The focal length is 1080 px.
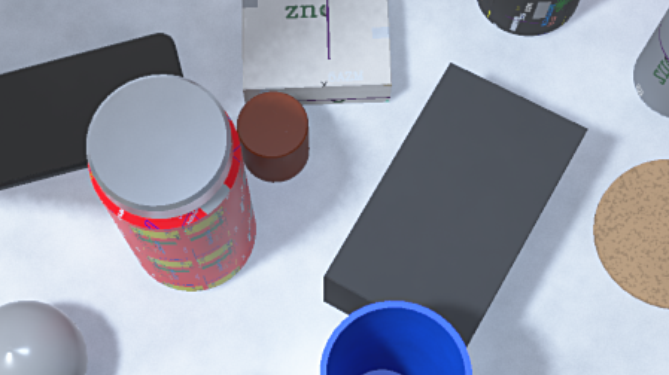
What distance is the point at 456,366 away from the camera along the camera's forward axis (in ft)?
1.67

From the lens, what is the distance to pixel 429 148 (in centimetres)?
58.7

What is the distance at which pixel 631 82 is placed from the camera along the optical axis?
0.67 metres

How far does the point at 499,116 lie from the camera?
0.59 meters

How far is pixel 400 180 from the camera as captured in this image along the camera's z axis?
22.88 inches

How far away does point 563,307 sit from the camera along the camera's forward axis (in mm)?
620

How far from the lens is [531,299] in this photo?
0.62m

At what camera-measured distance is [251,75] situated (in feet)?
2.09
